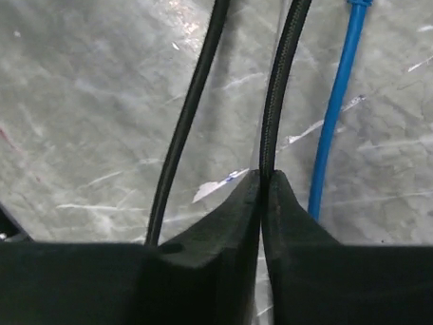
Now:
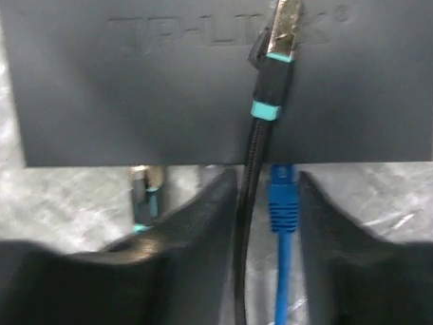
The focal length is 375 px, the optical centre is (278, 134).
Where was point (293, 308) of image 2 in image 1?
[346, 108]
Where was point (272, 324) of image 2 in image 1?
[320, 122]
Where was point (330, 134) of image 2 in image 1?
out of view
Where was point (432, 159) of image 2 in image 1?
out of view
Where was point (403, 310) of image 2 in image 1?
on the gripper
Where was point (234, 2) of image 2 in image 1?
out of view
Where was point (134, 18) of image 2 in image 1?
out of view
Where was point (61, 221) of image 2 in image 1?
out of view
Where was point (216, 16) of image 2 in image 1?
out of view
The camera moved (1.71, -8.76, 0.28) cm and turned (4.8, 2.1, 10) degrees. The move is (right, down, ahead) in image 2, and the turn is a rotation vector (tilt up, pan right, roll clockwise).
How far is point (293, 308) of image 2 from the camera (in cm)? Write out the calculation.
Same point in image 1: (346, 108)
Lens distortion: small
With the camera's turn undone = (346, 108) rotated by (-4.8, -2.1, -10) degrees = (329, 129)
Disparity in y = 129 - 308 = -179 px
Pixels from centre = 129 - 134 = -5 px
Depth = (focal length × move down - pixels from centre × move ahead) / disparity = (375 × (-8.76) - (-5) × 0.28) / (-179) = (-3285 - (-1.4)) / (-179) = -3283.6 / (-179) = 18.3 cm
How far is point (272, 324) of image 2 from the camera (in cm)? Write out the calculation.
Same point in image 1: (320, 122)
Lens distortion: small
With the camera's turn undone = (320, 122) rotated by (-4.8, -2.1, -10) degrees = (306, 147)
Disparity in y = 147 - 324 = -177 px
Pixels from centre = 147 - 134 = 13 px
Depth = (focal length × move down - pixels from centre × move ahead) / disparity = (375 × (-8.76) - 13 × 0.28) / (-177) = (-3285 - 3.64) / (-177) = -3288.64 / (-177) = 18.6 cm
